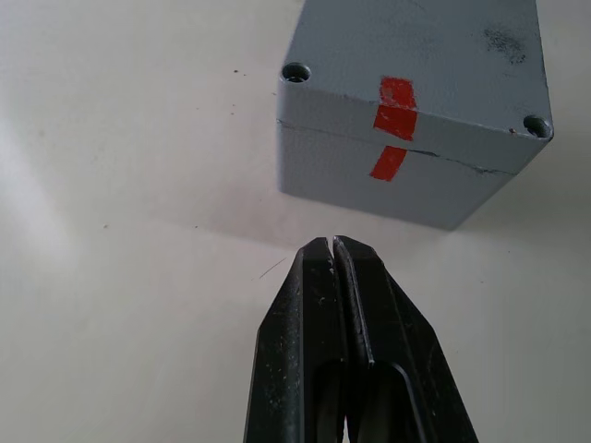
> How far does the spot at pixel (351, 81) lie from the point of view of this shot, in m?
0.104
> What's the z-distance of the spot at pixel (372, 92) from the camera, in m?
0.102
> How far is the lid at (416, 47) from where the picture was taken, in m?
0.113
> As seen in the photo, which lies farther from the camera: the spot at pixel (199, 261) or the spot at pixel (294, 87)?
spot at pixel (199, 261)
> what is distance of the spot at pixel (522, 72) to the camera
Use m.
0.111
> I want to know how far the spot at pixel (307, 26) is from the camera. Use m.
0.115
